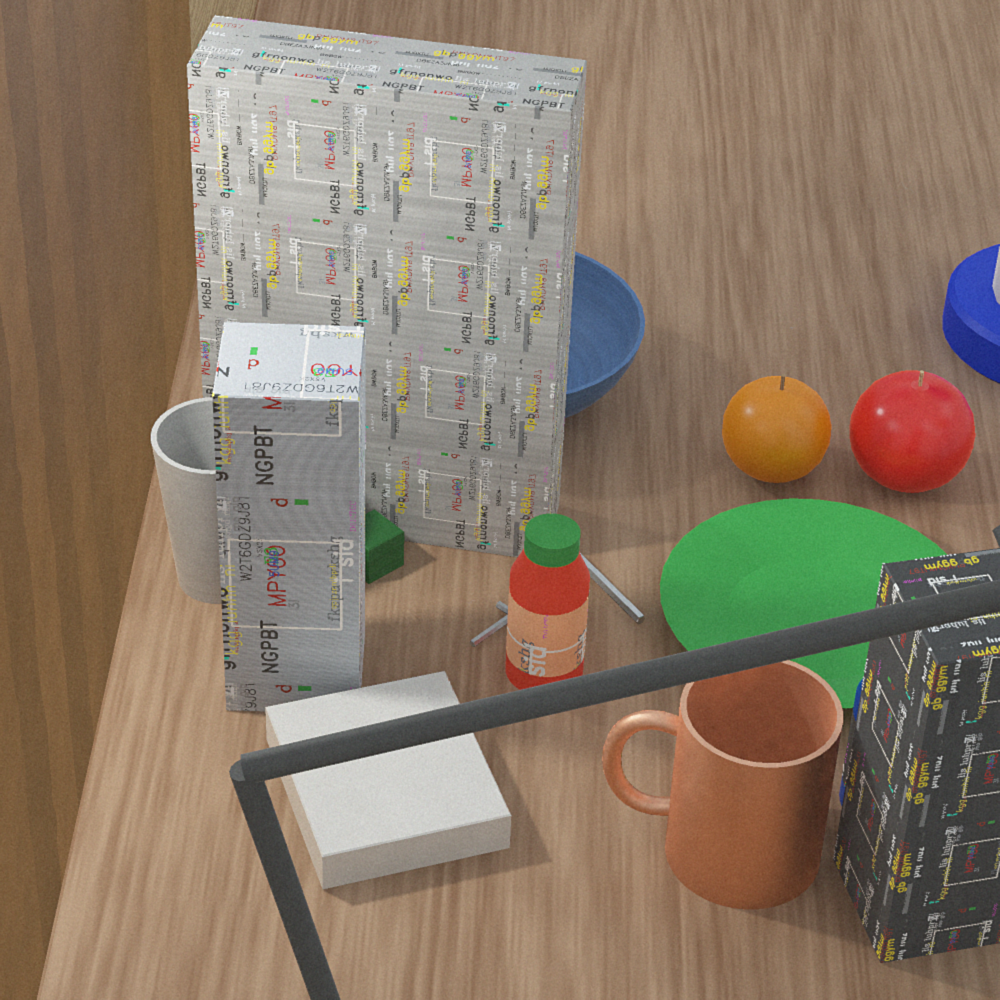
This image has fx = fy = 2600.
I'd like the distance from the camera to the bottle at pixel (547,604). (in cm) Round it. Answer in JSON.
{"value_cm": 140}
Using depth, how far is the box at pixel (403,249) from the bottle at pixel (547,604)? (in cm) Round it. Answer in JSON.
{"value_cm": 21}
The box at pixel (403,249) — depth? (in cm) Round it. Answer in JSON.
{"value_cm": 141}
